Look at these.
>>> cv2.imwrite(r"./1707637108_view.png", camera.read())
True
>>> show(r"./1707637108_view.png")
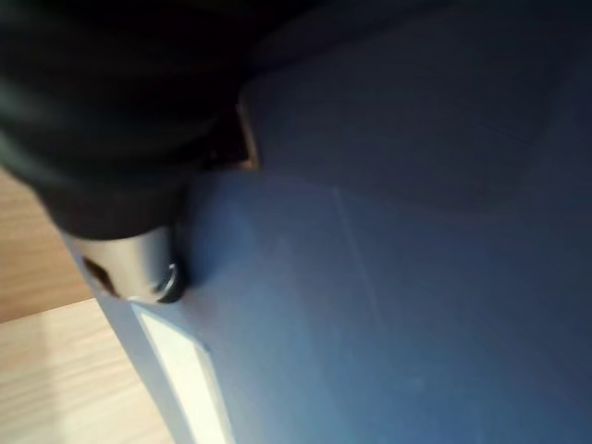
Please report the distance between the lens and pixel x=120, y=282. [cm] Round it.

Approx. 11 cm

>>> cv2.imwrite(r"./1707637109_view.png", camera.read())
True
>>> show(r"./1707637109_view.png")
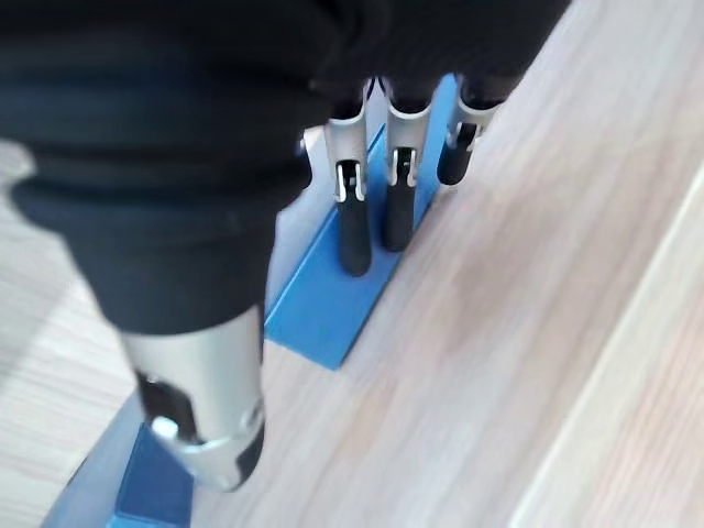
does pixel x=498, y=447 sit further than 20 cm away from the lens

No

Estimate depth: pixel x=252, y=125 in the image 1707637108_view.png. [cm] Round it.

Approx. 7 cm

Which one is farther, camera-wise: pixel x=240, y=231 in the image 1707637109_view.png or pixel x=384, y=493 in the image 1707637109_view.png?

Pixel x=384, y=493 in the image 1707637109_view.png

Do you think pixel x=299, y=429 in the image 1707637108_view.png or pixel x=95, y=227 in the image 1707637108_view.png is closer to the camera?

Pixel x=95, y=227 in the image 1707637108_view.png

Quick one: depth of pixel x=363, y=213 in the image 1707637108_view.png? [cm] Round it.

Approx. 7 cm

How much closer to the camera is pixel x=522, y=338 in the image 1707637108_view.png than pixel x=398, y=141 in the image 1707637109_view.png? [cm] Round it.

7 cm

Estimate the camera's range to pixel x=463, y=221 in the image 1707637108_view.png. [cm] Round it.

Approx. 6 cm

